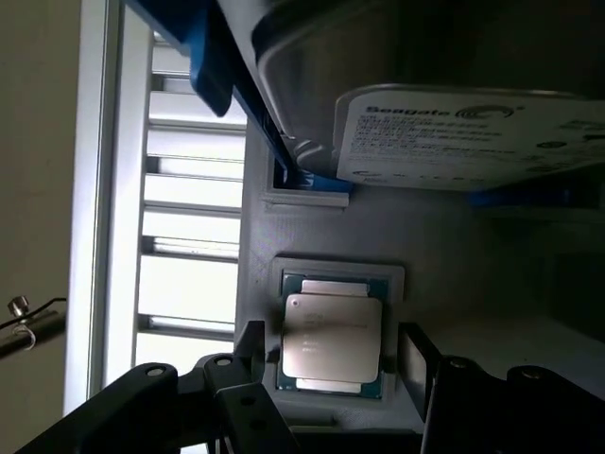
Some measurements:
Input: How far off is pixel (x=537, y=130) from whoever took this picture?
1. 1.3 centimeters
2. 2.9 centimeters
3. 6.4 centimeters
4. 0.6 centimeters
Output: 3.
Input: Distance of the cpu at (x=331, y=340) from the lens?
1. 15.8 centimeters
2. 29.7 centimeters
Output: 1.
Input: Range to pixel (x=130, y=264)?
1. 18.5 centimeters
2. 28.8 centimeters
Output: 1.
